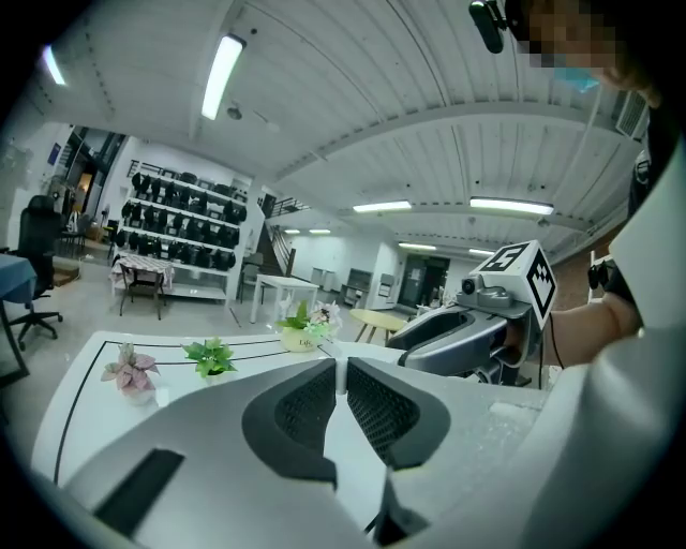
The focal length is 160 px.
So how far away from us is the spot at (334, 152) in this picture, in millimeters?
1974 mm.
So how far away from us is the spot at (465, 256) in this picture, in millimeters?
4524 mm.
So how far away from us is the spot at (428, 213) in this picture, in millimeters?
3060 mm.
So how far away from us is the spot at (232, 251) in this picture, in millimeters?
2510 mm.
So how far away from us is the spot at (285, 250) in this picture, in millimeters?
5384 mm.
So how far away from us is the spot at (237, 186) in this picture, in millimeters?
6564 mm.
